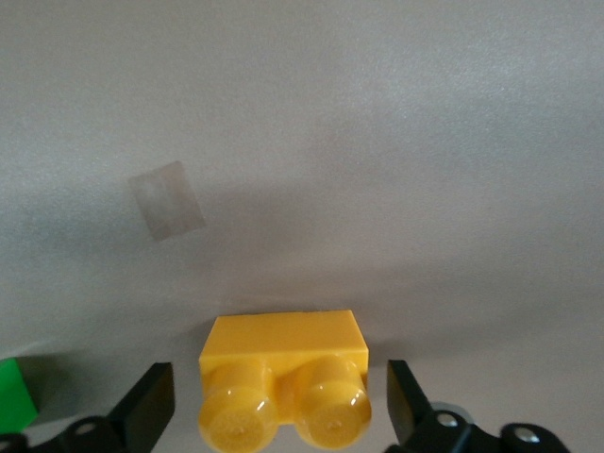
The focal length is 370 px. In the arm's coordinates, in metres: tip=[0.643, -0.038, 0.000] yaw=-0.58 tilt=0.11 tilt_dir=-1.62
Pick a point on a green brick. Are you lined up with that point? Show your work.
Green brick: pixel (17, 410)
Spot straight below the gripper: (282, 368)
Offset right in the picture ≈ -0.117 m
Offset up in the picture ≈ -0.013 m
Picture right, in the arm's axes = (cos(yaw), sin(yaw)) = (cos(-0.58), sin(-0.58)) = (0.836, -0.548)
Picture up, in the arm's axes = (-sin(yaw), cos(yaw)) = (0.548, 0.836)
Move = offset right · picture right + offset up · picture up = -0.117 · (0.836, -0.548) + (-0.013) · (0.548, 0.836) = (-0.105, 0.053) m
New position = tip + move = (0.643, -0.038) + (-0.105, 0.053) = (0.538, 0.015) m
Distance to move = √((-0.105)² + 0.053²) = 0.118 m
Lined up (within 0.02 m)? 0.118 ≥ 0.02, so no
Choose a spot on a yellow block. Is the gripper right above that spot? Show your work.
Yellow block: pixel (276, 368)
Spot straight below the gripper: (282, 368)
Offset right in the picture ≈ -0.002 m
Offset up in the picture ≈ 0.014 m
Picture right, in the arm's axes = (cos(yaw), sin(yaw)) = (cos(-0.58), sin(-0.58)) = (0.836, -0.548)
Picture up, in the arm's axes = (-sin(yaw), cos(yaw)) = (0.548, 0.836)
Move = offset right · picture right + offset up · picture up = -0.002 · (0.836, -0.548) + 0.014 · (0.548, 0.836) = (0.006, 0.013) m
New position = tip + move = (0.643, -0.038) + (0.006, 0.013) = (0.649, -0.025) m
Distance to move = √(0.006² + 0.013²) = 0.014 m
Lined up (within 0.02 m)? 0.014 < 0.02, so yes
